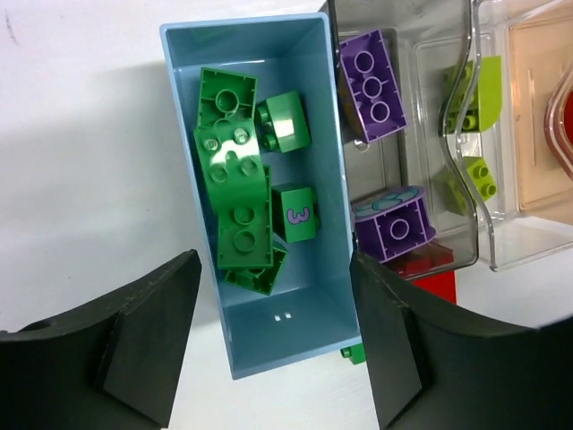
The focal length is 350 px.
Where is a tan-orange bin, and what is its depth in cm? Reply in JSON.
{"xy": [542, 116], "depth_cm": 28.6}
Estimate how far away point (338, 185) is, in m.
0.179
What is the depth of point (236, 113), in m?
0.201
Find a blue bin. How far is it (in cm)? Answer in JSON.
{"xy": [288, 324], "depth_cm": 21.1}
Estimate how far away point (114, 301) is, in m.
0.092
